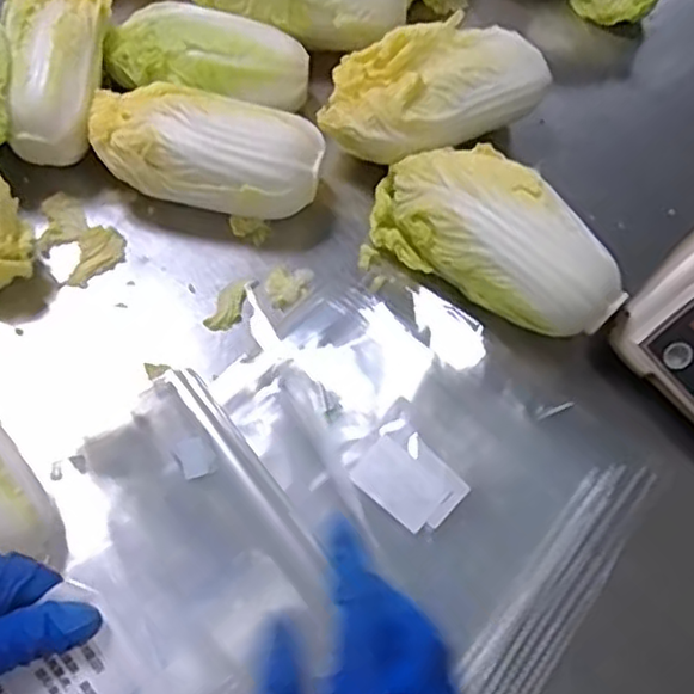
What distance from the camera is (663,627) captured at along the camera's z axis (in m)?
0.533

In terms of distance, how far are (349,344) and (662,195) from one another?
334 millimetres

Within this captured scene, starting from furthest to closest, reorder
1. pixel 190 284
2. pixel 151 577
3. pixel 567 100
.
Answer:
pixel 567 100, pixel 190 284, pixel 151 577

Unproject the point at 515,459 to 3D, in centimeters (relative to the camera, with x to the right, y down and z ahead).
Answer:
(12.0, 8.0, 56.6)

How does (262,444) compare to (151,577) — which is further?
(262,444)

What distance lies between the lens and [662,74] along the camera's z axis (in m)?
0.780

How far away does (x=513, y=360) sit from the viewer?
0.610m

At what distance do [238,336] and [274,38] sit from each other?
25.5 centimetres

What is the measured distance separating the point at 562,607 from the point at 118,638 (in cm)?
31.2

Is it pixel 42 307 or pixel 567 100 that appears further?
pixel 567 100

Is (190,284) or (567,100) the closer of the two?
(190,284)

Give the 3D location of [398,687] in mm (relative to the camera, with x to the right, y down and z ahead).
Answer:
(20, 134, 307)

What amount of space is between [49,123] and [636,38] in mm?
564

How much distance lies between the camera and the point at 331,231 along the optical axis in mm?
657

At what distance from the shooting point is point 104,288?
609 millimetres

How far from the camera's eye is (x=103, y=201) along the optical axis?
0.645m

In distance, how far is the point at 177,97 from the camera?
1.971 feet

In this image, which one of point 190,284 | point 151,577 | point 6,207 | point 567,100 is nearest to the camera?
point 151,577

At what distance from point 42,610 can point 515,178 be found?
43.6cm

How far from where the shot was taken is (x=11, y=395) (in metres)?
0.569

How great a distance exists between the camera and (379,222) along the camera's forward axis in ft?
2.091

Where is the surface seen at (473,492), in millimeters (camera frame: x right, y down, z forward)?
(87, 101, 545)

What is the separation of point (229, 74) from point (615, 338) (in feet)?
1.224
